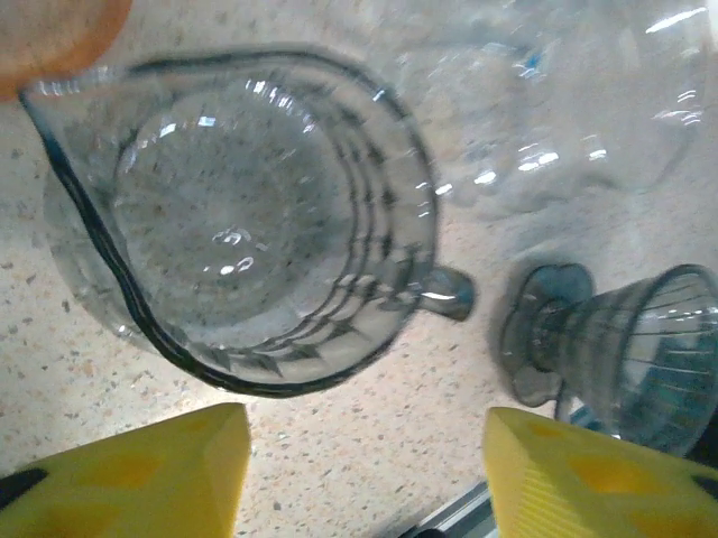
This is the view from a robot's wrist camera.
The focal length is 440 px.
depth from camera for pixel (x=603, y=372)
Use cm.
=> around 20.2 centimetres
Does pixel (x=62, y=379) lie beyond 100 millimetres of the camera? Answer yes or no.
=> yes
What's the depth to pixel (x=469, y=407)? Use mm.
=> around 265 millimetres
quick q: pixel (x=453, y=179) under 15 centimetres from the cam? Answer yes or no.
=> no
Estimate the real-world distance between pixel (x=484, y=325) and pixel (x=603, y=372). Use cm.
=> around 7.2 centimetres
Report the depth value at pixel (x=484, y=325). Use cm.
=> around 26.2 centimetres
